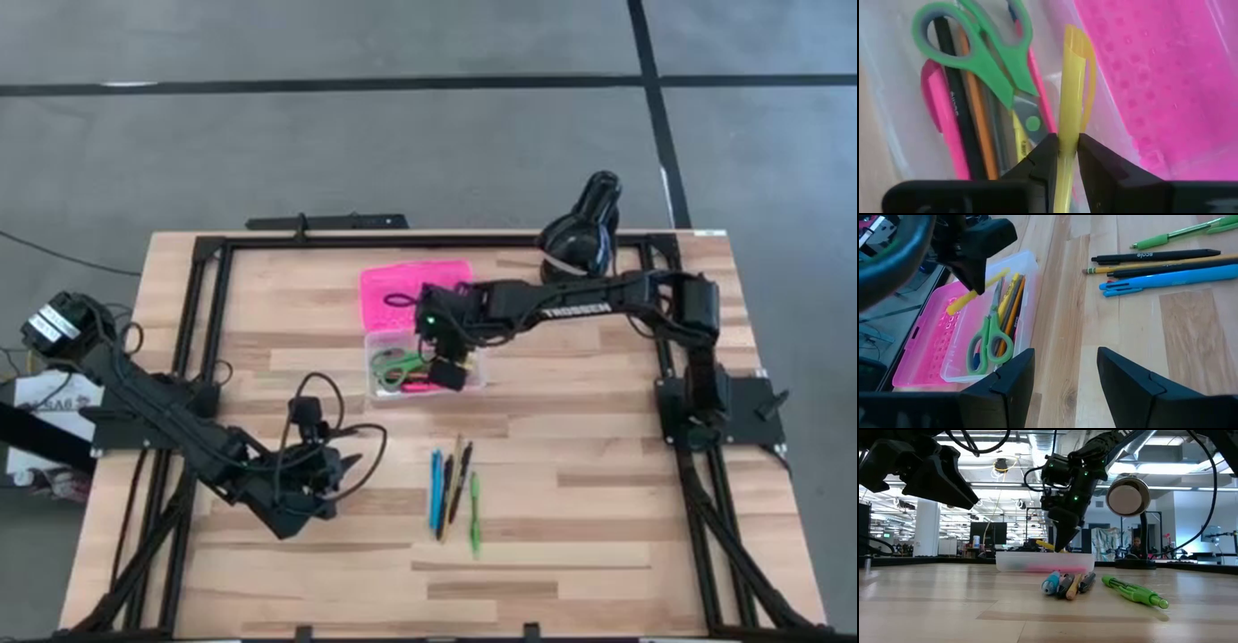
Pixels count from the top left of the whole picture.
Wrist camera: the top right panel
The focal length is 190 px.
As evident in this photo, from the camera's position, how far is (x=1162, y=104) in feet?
0.530

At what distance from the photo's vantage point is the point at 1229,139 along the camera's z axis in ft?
0.530

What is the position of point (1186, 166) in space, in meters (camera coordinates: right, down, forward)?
(0.116, 0.049, 0.161)

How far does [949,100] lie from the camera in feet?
0.431

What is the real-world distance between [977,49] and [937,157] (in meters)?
0.086

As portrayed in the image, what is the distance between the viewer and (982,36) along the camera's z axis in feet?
0.424

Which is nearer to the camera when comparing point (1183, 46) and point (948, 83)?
point (948, 83)

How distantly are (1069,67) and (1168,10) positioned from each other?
0.472ft

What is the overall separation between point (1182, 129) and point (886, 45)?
245 millimetres

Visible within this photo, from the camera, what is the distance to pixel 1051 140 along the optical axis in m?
0.095

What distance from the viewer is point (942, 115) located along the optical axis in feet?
0.422

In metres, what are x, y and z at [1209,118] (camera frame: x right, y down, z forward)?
(0.140, 0.009, 0.165)

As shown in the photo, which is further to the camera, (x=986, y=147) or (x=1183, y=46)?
(x=1183, y=46)

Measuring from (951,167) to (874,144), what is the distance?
57 mm

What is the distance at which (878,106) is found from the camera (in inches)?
5.54

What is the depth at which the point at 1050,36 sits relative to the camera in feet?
0.500

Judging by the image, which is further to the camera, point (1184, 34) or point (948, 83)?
point (1184, 34)
